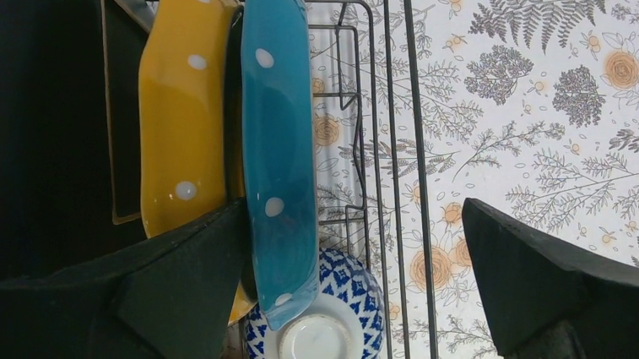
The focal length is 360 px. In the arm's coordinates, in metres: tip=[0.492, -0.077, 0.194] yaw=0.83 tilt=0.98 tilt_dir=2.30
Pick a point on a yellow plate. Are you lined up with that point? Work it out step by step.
Yellow plate: at (182, 106)
Where the gripper would land, going straight down: (326, 200)
Error right in the picture ~ -0.063 m
Error up in the picture ~ 0.035 m
Picture right, in the arm's axes = (cos(yaw), sin(yaw)) = (cos(0.83), sin(0.83)) = (0.675, 0.738)
Picture up, in the arm's axes = (-sin(yaw), cos(yaw)) = (-0.738, 0.675)
Move = error right * picture right + error up * picture up = -0.063 * (0.675, 0.738) + 0.035 * (-0.738, 0.675) = (-0.068, -0.023) m
Target = tip + move = (0.492, -0.077) + (-0.068, -0.023) = (0.424, -0.100) m
Length of the move = sqrt((-0.068)**2 + (-0.023)**2) = 0.072 m
Lined up (within 0.02 m)? 0.072 >= 0.02, so no
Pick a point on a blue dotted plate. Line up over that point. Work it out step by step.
Blue dotted plate: at (278, 148)
Where the gripper would land, going straight down: (326, 200)
Error right in the picture ~ -0.029 m
Error up in the picture ~ 0.022 m
Picture right, in the arm's axes = (cos(yaw), sin(yaw)) = (cos(0.83), sin(0.83)) = (0.675, 0.738)
Picture up, in the arm's axes = (-sin(yaw), cos(yaw)) = (-0.738, 0.675)
Move = error right * picture right + error up * picture up = -0.029 * (0.675, 0.738) + 0.022 * (-0.738, 0.675) = (-0.036, -0.007) m
Target = tip + move = (0.492, -0.077) + (-0.036, -0.007) = (0.456, -0.084) m
Length of the move = sqrt((-0.036)**2 + (-0.007)**2) = 0.037 m
Lined up before the move (within 0.02 m)? 0.037 >= 0.02, so no
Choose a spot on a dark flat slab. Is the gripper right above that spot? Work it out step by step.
Dark flat slab: at (118, 123)
Where the gripper would land, going straight down: (326, 200)
Error right in the picture ~ -0.103 m
Error up in the picture ~ 0.036 m
Picture right, in the arm's axes = (cos(yaw), sin(yaw)) = (cos(0.83), sin(0.83)) = (0.675, 0.738)
Picture up, in the arm's axes = (-sin(yaw), cos(yaw)) = (-0.738, 0.675)
Move = error right * picture right + error up * picture up = -0.103 * (0.675, 0.738) + 0.036 * (-0.738, 0.675) = (-0.096, -0.052) m
Target = tip + move = (0.492, -0.077) + (-0.096, -0.052) = (0.396, -0.129) m
Length of the move = sqrt((-0.096)**2 + (-0.052)**2) = 0.109 m
Lined up (within 0.02 m)? 0.109 >= 0.02, so no
